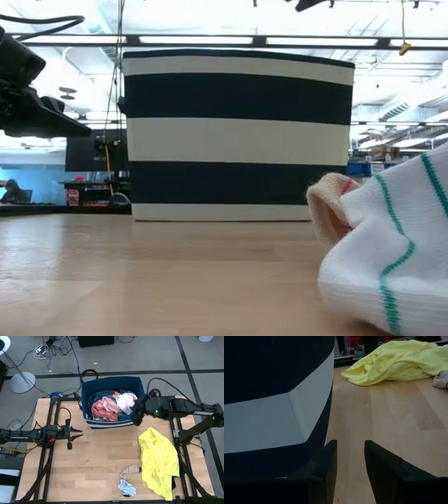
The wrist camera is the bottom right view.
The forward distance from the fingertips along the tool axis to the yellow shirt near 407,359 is 36.9 centimetres.
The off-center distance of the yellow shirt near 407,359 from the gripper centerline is 18.6 centimetres right.
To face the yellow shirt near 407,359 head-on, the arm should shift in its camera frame up.
